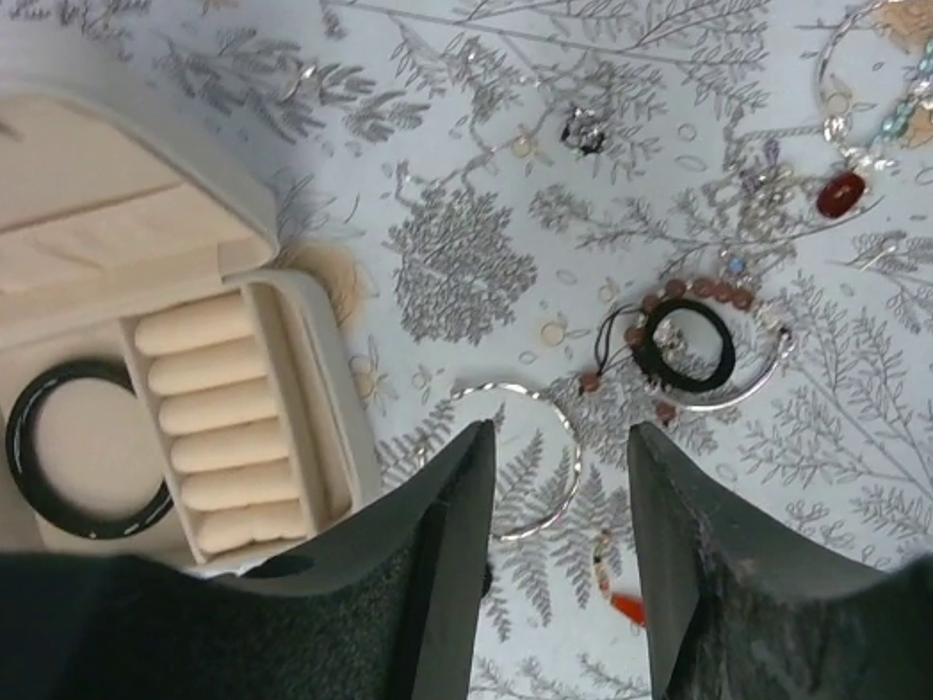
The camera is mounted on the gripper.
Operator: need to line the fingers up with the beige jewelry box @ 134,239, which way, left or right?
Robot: Left.
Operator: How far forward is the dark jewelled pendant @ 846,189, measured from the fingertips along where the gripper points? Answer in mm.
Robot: 125 millimetres.
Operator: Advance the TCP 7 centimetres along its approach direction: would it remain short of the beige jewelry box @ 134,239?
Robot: Yes.
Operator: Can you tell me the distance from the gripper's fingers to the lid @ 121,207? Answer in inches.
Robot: 7 inches.
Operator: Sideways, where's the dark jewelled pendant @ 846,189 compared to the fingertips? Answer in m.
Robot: Right: 0.10 metres.
